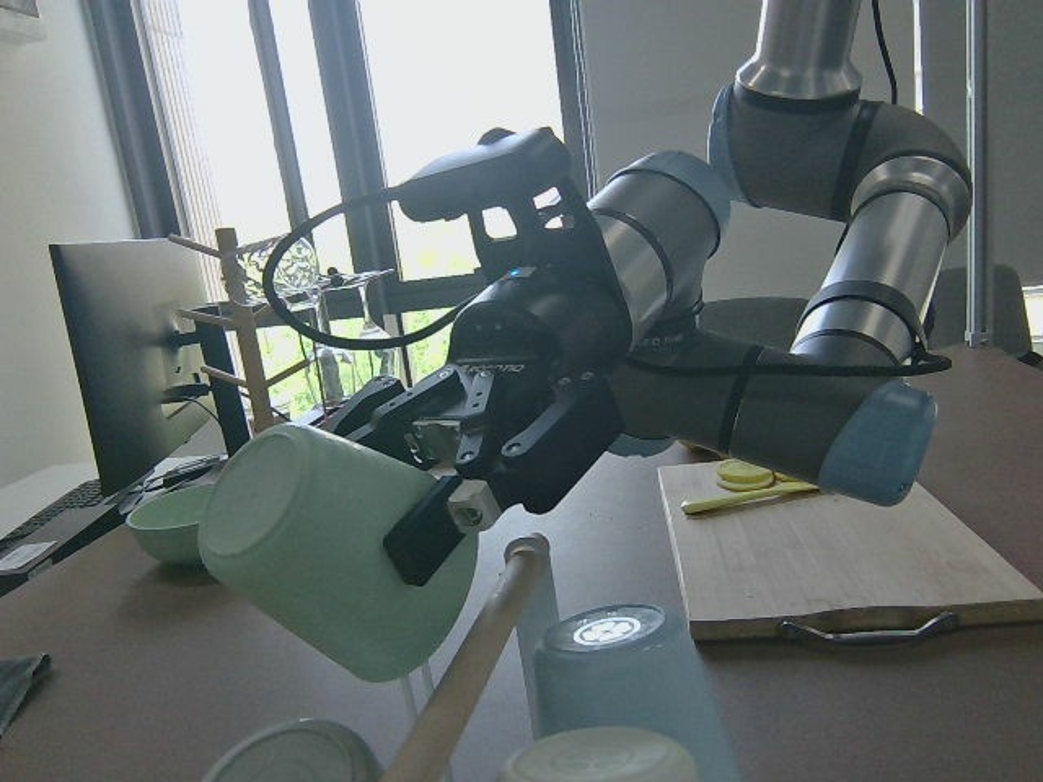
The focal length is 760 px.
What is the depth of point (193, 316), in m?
1.07
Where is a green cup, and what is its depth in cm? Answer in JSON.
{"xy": [305, 504], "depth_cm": 23.8}
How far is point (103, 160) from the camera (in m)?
2.73
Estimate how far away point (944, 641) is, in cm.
50.0
